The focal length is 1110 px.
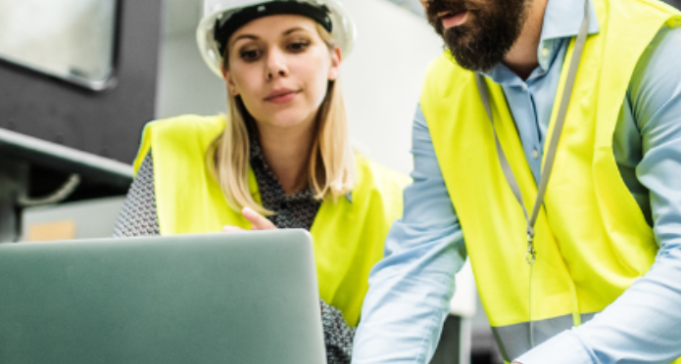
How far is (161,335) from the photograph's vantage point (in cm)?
104

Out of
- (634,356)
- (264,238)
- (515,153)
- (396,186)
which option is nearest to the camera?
(264,238)

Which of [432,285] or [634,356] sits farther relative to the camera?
[432,285]

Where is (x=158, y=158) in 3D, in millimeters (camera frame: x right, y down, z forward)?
(-312, -41, 1911)

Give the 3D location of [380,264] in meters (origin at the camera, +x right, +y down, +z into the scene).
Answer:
(0.06, 0.12, 1.60)

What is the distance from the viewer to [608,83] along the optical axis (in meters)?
1.39

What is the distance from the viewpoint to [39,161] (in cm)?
212

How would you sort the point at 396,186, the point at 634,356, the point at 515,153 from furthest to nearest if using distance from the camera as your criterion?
the point at 396,186 > the point at 515,153 > the point at 634,356

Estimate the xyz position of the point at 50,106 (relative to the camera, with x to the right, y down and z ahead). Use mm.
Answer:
(-552, -145, 2124)

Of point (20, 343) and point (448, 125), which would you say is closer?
point (20, 343)

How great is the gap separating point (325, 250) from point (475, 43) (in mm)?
556

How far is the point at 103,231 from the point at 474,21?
4.35 ft

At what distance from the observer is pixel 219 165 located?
1.96m

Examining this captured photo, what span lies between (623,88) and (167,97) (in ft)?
4.96

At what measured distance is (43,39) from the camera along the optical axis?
2190mm

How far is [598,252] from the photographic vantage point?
139cm

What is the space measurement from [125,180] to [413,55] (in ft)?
3.67

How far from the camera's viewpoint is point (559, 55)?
1489mm

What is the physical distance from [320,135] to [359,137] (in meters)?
0.93

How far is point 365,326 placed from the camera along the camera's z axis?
151cm

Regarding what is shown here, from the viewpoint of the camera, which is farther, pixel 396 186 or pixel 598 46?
pixel 396 186

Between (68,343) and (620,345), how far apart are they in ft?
1.93

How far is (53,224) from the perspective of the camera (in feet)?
8.66
